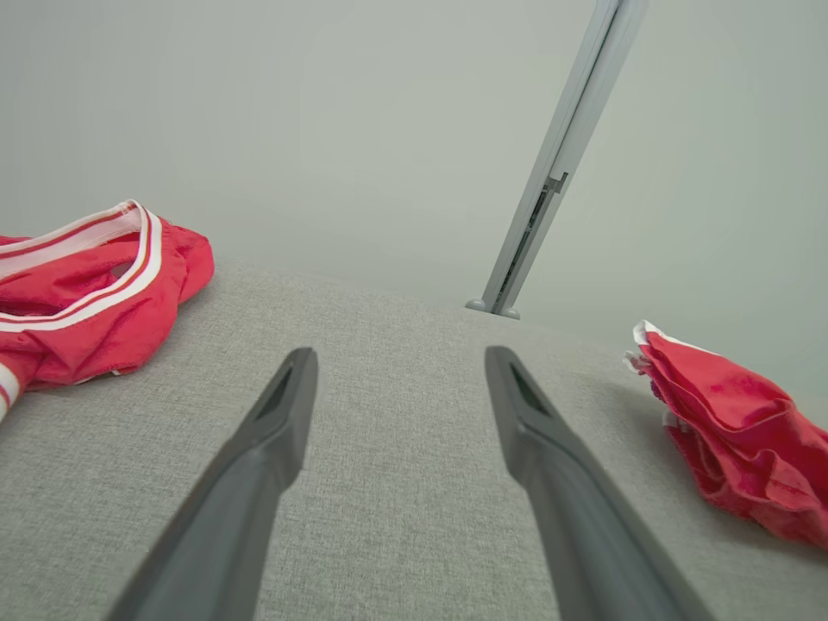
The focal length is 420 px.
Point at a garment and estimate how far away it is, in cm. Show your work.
Pixel: (776, 473)
Edge pixels: (741, 515), (795, 406)
Size in pixels = √((795 - 741)² + (515 - 406)²) = 122 px
Real size ≈ 7.8 cm
Distance = focal length · real size / size in pixels = 420 · 7.8 / 122 = 26.9 cm
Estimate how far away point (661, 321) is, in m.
0.852
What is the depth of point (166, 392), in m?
0.243
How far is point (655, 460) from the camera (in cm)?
30.1
